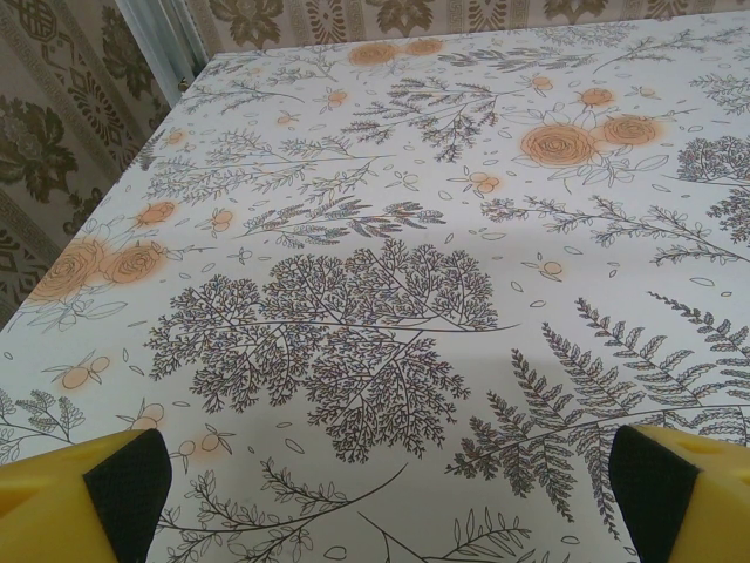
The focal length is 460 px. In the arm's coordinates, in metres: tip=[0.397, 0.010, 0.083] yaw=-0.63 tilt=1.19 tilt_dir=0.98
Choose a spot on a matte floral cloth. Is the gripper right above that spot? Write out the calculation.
Matte floral cloth: pixel (389, 278)
Spot straight below the gripper: (413, 534)
Error right in the picture ≈ -0.004 m
Error up in the picture ≈ 0.106 m
Picture right, in the arm's axes = (cos(yaw), sin(yaw)) = (cos(-0.63), sin(-0.63)) = (0.808, -0.589)
Picture up, in the arm's axes = (-sin(yaw), cos(yaw)) = (0.589, 0.808)
Move = error right × picture right + error up × picture up = -0.004 × (0.808, -0.589) + 0.106 × (0.589, 0.808) = (0.059, 0.088) m
Target = tip + move = (0.397, 0.010) + (0.059, 0.088) = (0.456, 0.098) m
Length of the move = √(0.059² + 0.088²) = 0.106 m
Lined up (within 0.02 m)? 0.106 ≥ 0.02, so no
